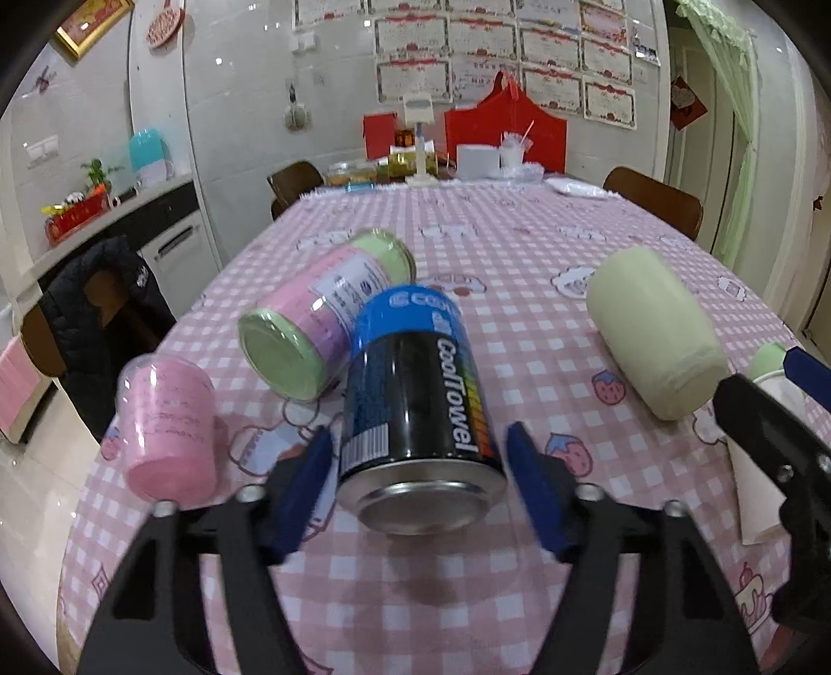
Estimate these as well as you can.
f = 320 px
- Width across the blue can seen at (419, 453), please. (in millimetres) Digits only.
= 55
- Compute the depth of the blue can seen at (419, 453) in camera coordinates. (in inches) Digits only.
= 3.7
